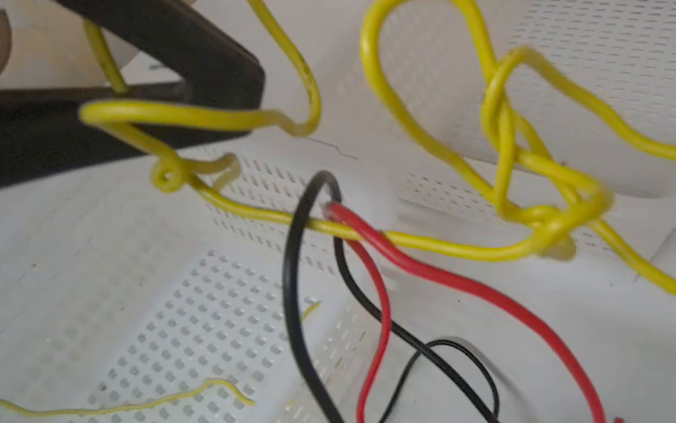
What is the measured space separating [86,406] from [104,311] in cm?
6.2

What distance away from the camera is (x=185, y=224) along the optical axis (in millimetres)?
449

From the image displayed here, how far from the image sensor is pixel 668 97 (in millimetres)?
349

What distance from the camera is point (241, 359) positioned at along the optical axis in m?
0.372

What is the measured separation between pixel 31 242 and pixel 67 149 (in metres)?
0.318

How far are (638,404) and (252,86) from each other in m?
0.252

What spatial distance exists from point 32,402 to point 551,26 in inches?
19.29

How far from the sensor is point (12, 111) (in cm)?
11.4

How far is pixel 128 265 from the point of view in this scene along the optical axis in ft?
1.409

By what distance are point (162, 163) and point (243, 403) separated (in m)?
0.266

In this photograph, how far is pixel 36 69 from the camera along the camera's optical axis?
741 millimetres

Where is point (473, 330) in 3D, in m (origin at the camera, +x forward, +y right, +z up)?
(0.316, 0.087, -0.070)

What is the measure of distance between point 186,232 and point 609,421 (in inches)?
13.37

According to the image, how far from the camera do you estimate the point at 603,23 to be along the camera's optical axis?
0.426 metres

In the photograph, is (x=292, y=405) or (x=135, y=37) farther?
(x=292, y=405)

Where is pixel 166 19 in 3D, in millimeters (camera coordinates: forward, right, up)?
(106, -31, 34)

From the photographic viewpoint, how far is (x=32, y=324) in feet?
1.304

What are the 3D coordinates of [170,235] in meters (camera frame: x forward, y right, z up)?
(0.447, -0.126, -0.018)

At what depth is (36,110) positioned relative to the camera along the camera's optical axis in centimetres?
11.3
